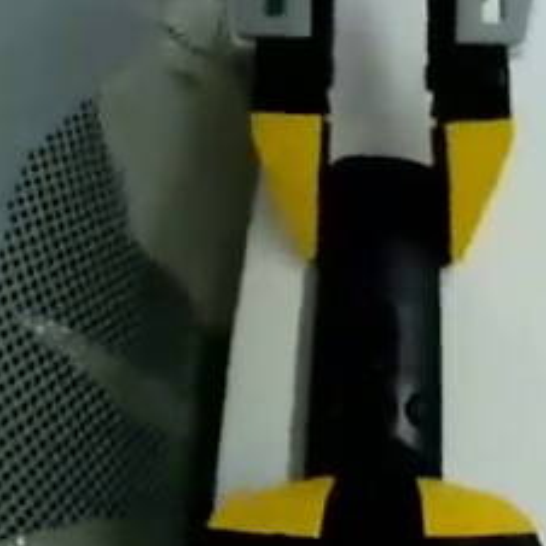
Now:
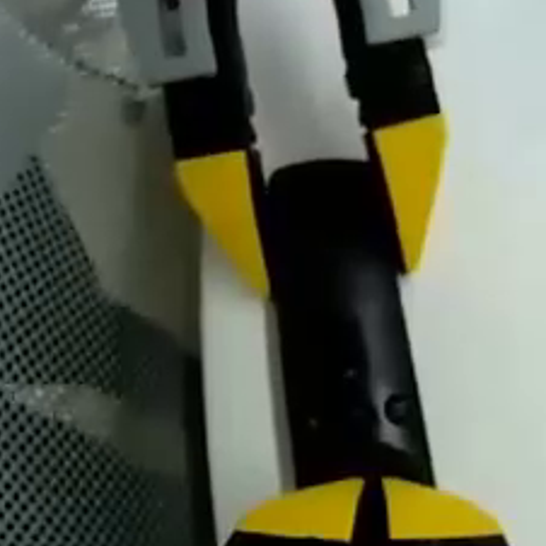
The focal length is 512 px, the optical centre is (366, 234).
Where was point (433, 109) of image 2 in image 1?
[505, 114]
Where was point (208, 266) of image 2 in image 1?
[258, 225]
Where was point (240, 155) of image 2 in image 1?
[315, 120]
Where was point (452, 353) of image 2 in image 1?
[479, 355]
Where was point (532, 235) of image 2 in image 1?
out of view
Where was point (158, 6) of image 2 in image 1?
out of view
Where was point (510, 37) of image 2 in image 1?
out of view
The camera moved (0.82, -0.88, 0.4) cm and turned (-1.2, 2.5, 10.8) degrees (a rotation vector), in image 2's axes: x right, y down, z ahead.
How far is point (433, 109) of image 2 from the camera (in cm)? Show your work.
Match in image 1: (505, 114)
Lens distortion: too large to triangulate
Estimated depth ≈ 13.2 cm
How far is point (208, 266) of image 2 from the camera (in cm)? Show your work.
Match in image 1: (258, 225)
Lens distortion: small
Without the rotation = (258, 225) rotated by (1.2, -2.5, -10.8) degrees = (234, 237)
Disparity in y = 237 - 266 = -29 px
Pixels from centre = 237 - 234 = 3 px
Depth = (focal length × move down - pixels from centre × move ahead) / disparity = (512 × (-0.88) - 3 × 0.4) / (-29) = (-450.56 - 1.2) / (-29) = -451.76 / (-29) = 15.6 cm
